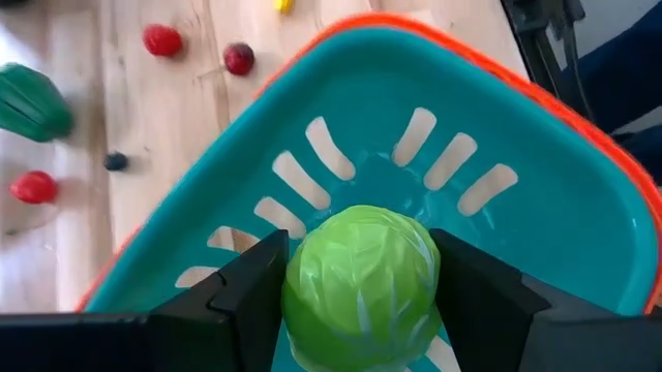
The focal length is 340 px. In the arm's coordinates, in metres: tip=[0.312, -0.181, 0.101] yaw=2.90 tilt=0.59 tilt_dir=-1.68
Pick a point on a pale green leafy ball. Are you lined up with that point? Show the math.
Pale green leafy ball: pixel (360, 284)
Going straight down, the gripper lands at: (364, 247)
Error right in the picture ≈ -0.001 m
Error up in the picture ≈ -0.011 m
Picture right, in the arm's axes = (cos(yaw), sin(yaw)) = (cos(2.90), sin(2.90)) = (-0.971, 0.239)
Picture up, in the arm's axes = (-sin(yaw), cos(yaw)) = (-0.239, -0.971)
Move = error right × picture right + error up × picture up = -0.001 × (-0.971, 0.239) + (-0.011) × (-0.239, -0.971) = (0.004, 0.010) m
Goal = tip + move = (0.312, -0.181) + (0.004, 0.010) = (0.316, -0.171) m
Distance to move = √(0.004² + 0.010²) = 0.011 m
Lined up (within 0.02 m)? 0.011 < 0.02, so yes
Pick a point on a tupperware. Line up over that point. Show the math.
Tupperware: pixel (538, 238)
Going straight down, the gripper lands at: (364, 247)
Error right in the picture ≈ 0.094 m
Error up in the picture ≈ 0.009 m
Picture right, in the arm's axes = (cos(yaw), sin(yaw)) = (cos(2.90), sin(2.90)) = (-0.971, 0.239)
Picture up, in the arm's axes = (-sin(yaw), cos(yaw)) = (-0.239, -0.971)
Move = error right × picture right + error up × picture up = 0.094 × (-0.971, 0.239) + 0.009 × (-0.239, -0.971) = (-0.093, 0.014) m
Goal = tip + move = (0.312, -0.181) + (-0.093, 0.014) = (0.219, -0.167) m
Distance to move = √((-0.093)² + 0.014²) = 0.094 m
Lined up to begin with (within 0.02 m)? 0.094 ≥ 0.02, so no
